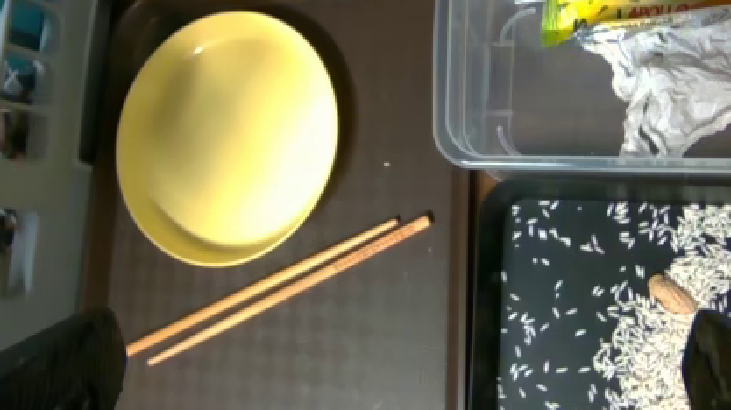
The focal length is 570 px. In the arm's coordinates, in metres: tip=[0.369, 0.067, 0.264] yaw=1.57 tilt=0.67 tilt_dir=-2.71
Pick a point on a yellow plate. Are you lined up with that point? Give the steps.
Yellow plate: at (228, 132)
Where the gripper would land if lowered straight down: (536, 281)
Gap right in the picture ≈ -0.220 m
Gap up in the picture ≈ 0.104 m
Picture right, in the arm's axes = (cos(yaw), sin(yaw)) = (cos(1.57), sin(1.57)) = (0.001, 1.000)
Picture up, in the arm's axes = (-sin(yaw), cos(yaw)) = (-1.000, 0.001)
Move = gap right × picture right + gap up × picture up = -0.220 × (0.001, 1.000) + 0.104 × (-1.000, 0.001) = (-0.104, -0.220) m
Goal = tip + move = (0.369, 0.067) + (-0.104, -0.220) = (0.265, -0.153) m
Length of the move = √((-0.104)² + (-0.220)²) = 0.243 m
Lined up (within 0.02 m)? 0.243 ≥ 0.02, so no
